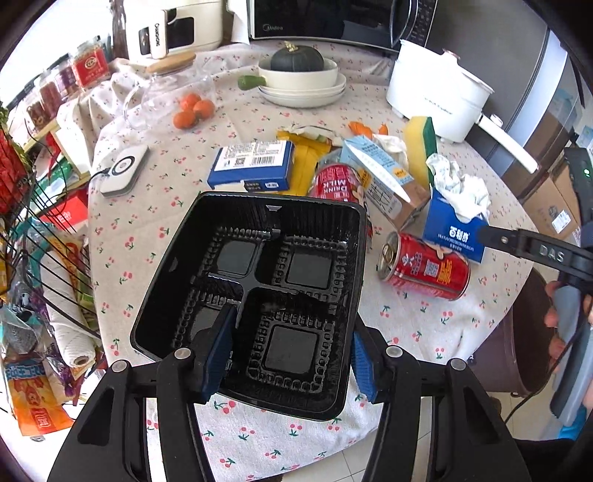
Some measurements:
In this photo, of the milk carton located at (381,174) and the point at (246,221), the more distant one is the milk carton located at (381,174).
